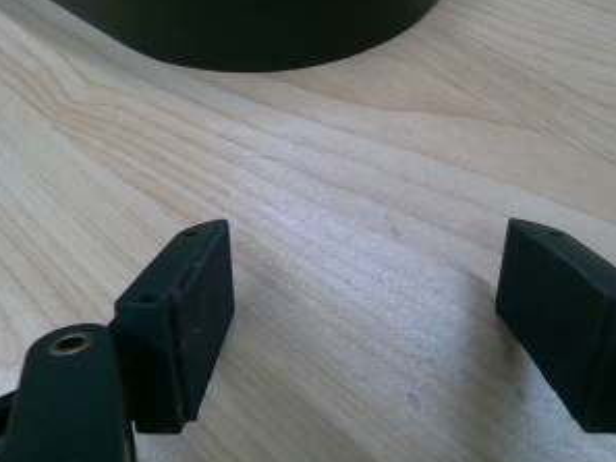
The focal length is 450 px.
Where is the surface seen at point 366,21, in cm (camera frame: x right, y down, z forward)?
(1.8, -6.3, 13.6)

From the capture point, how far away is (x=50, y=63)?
151 mm

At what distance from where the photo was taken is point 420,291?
0.349 ft

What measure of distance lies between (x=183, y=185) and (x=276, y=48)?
0.166 feet

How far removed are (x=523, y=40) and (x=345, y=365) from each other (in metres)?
0.123

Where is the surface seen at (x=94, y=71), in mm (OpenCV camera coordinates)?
(-68, -51, 148)

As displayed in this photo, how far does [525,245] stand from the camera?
0.265 feet

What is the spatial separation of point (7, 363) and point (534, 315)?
0.365 feet

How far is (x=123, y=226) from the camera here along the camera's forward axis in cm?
11.9

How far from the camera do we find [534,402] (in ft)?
0.305

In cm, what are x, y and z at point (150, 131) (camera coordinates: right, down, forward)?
(-4.6, -2.9, 13.5)

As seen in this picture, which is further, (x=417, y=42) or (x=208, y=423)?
(x=417, y=42)

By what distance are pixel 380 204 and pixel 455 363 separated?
0.044 metres

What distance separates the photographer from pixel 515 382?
0.313ft

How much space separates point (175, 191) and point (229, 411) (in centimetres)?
6.0

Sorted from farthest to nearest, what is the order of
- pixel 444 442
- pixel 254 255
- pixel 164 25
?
1. pixel 164 25
2. pixel 254 255
3. pixel 444 442

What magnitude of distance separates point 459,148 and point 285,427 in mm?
87

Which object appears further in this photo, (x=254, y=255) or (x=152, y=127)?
(x=152, y=127)

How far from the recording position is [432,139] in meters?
0.128

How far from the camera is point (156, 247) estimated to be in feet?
0.379

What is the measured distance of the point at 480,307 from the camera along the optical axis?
0.104 m

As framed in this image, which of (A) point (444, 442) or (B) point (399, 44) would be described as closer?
(A) point (444, 442)

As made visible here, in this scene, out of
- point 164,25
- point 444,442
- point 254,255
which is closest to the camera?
point 444,442
